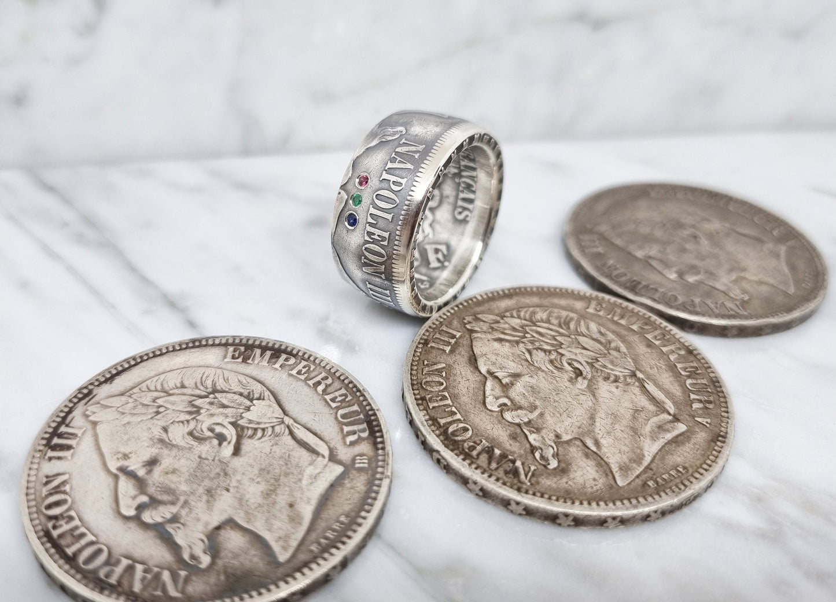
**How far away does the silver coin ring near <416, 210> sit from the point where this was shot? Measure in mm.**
119 mm

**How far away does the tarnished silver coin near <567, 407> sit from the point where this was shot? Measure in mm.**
120 mm

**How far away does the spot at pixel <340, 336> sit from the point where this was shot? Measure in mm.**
132 mm

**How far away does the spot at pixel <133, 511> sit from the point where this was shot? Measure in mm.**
107 mm

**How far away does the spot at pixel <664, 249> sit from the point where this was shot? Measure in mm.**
150 mm

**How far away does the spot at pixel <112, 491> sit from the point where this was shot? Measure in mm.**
108 mm

